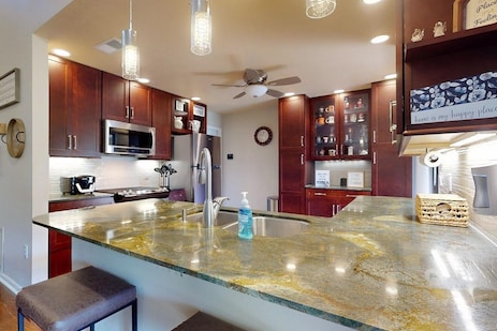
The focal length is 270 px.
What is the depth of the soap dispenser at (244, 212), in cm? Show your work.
Edges: (244, 191), (245, 239)
Physical size ≈ 20.5 cm
Size in the image = √((245 - 244)² + (239 - 191)²) = 48 px
Distance = focal length × physical size / size in the image = 270 × 20.5 / 48 = 115.3 cm
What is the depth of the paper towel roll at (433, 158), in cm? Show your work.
Edges: (422, 159), (441, 159)
Physical size ≈ 13.4 cm
Size in the image = 441 - 422 = 19 px
Distance = focal length × physical size / size in the image = 270 × 13.4 / 19 = 190.4 cm
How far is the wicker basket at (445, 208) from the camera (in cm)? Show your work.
Edges: (414, 207), (469, 212)
Physical size ≈ 27.7 cm
Size in the image = √((469 - 414)² + (212 - 207)²) = 55 px
Distance = focal length × physical size / size in the image = 270 × 27.7 / 55 = 136.0 cm
